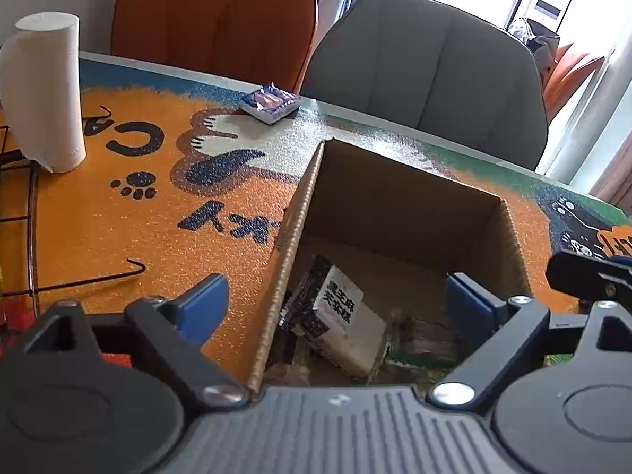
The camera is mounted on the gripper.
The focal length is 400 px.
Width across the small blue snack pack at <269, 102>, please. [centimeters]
That'd be about 6.0 cm.
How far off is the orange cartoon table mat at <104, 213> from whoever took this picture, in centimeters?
That's 29.5 cm.
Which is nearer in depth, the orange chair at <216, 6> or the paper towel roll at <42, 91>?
It's the paper towel roll.
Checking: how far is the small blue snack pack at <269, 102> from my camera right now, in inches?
The small blue snack pack at <269, 102> sits about 18.8 in away.
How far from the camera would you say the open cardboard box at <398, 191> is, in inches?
Close to 12.0 in.
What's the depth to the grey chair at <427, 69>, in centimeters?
Maybe 71.3 cm.
